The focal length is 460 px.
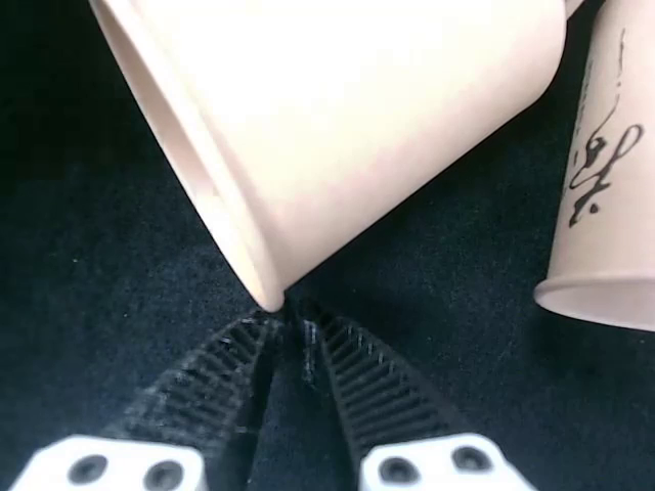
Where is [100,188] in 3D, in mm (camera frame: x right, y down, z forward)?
(-72, -17, 153)

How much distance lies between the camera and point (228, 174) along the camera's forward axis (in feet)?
0.258

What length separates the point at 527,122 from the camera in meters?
0.163

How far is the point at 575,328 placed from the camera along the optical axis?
160 millimetres

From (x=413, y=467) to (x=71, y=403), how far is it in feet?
0.400

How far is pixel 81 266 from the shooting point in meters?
0.151

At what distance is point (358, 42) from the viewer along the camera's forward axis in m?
0.092

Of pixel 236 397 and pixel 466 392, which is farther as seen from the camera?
pixel 466 392

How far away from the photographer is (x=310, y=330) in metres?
0.124

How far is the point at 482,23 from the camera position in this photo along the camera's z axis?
0.103 metres

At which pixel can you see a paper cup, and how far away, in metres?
(338, 123), 0.091 metres

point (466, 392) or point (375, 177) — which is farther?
point (466, 392)

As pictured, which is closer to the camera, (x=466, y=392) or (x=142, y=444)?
(x=142, y=444)

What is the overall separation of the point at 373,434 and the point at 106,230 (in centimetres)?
11.1

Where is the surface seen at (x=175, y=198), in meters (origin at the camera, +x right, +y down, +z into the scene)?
(-0.049, -0.014, 0.155)

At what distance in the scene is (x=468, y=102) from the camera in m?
0.108

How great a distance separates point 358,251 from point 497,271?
48 millimetres

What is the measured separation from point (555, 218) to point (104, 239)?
0.500 feet
